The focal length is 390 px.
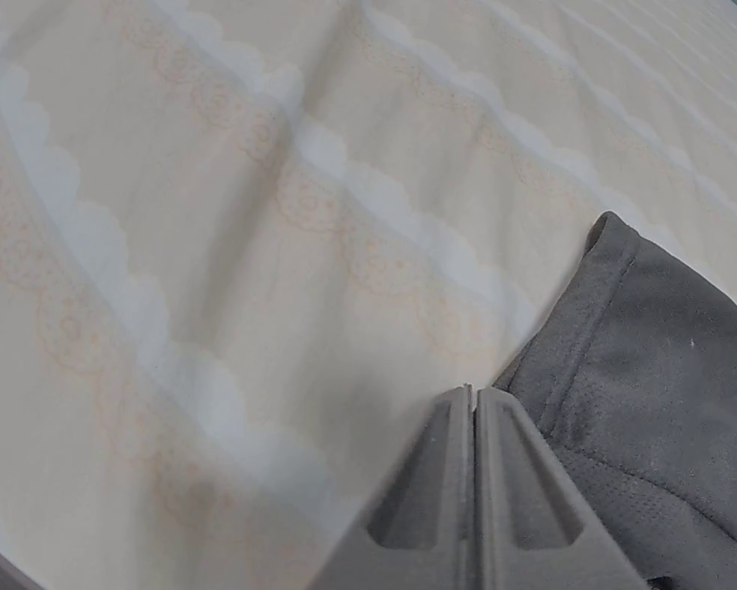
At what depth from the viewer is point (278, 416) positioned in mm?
101

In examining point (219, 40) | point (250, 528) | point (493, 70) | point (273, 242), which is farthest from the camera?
point (493, 70)

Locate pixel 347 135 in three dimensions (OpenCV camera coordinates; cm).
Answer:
(-0.9, -5.6, 13.2)

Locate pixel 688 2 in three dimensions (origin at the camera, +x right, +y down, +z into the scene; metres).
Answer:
(0.450, -0.409, 0.325)

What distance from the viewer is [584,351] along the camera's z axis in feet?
0.358

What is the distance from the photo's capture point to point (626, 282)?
0.120 metres

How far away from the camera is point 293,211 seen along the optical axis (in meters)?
0.120

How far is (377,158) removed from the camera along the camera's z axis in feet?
0.432

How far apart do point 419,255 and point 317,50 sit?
9.5cm

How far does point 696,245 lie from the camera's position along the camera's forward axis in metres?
0.143

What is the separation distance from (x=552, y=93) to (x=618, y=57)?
0.100 meters

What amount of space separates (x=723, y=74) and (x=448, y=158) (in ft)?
1.212

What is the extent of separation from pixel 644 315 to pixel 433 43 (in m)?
0.154

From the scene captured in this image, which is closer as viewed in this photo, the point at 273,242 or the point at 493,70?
the point at 273,242

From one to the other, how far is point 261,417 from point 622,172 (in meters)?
0.177

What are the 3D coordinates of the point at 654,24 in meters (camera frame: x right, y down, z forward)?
(0.266, -0.251, 0.241)

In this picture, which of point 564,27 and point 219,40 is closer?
point 219,40

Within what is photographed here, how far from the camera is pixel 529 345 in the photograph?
11.5cm

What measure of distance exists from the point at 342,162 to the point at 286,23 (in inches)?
3.02

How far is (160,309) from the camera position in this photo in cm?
10.2

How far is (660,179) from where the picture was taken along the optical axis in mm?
155

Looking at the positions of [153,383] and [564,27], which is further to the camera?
[564,27]

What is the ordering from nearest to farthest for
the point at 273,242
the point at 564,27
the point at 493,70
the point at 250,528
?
1. the point at 250,528
2. the point at 273,242
3. the point at 493,70
4. the point at 564,27
